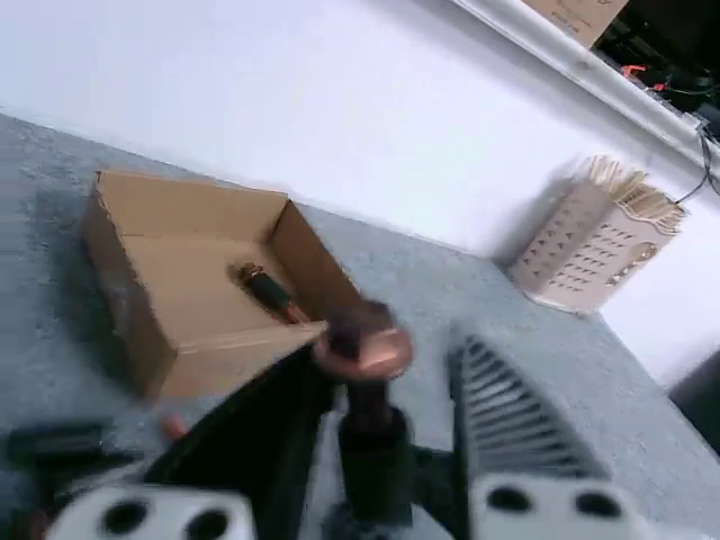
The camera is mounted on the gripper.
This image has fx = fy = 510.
- How far from the camera would you say the pale perforated holder @ (592, 242) is in cm? Answer in JSON.
- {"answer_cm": 64.1}
- what is distance of pixel (594, 442) to the camera
(Unit: cm) Answer in JSON.
- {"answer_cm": 49.9}
- So which is further, pixel (324, 217) or pixel (228, 147)? Answer in JSON.
- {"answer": "pixel (324, 217)"}
- Relative to the camera, is pixel (9, 385) nearer than pixel (509, 179)? Answer in JSON.
- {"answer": true}
